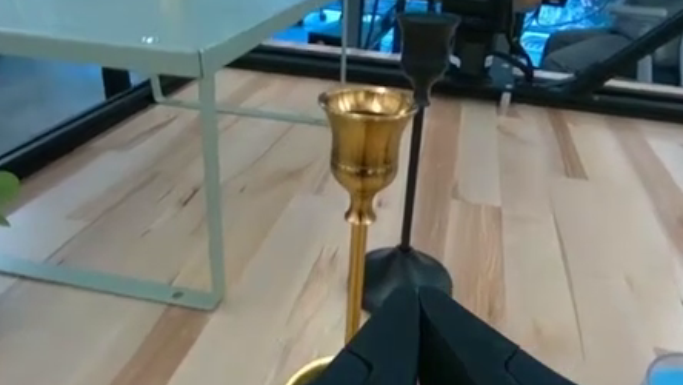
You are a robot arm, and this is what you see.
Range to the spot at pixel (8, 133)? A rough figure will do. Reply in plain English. The spot at pixel (8, 133) appears at a camera distance of 113 in.
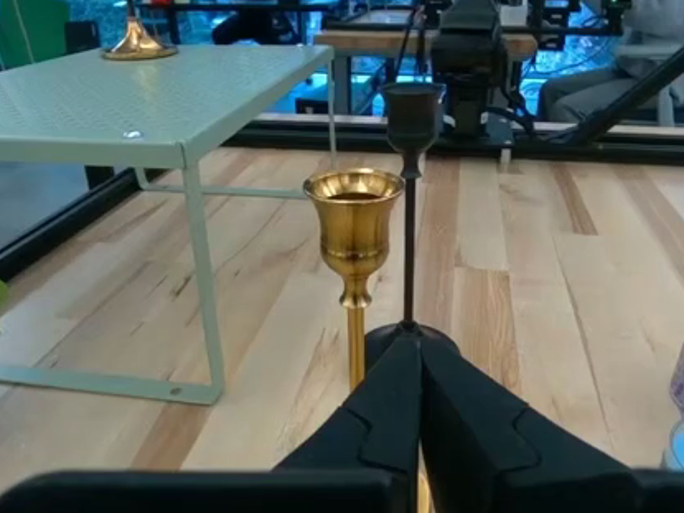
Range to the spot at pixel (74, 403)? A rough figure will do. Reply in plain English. The spot at pixel (74, 403) appears at a camera distance of 13 in.
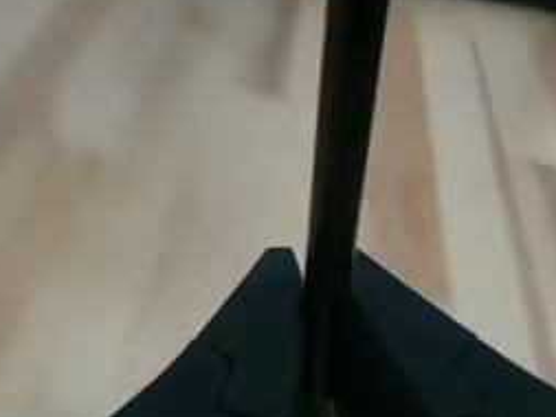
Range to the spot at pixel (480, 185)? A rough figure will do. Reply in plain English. The spot at pixel (480, 185) appears at a camera distance of 16 in.
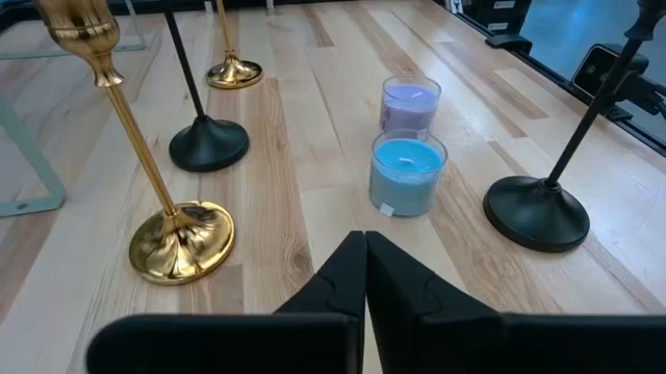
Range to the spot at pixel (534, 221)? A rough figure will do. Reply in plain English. The spot at pixel (534, 221) appears at a camera distance of 9 in.
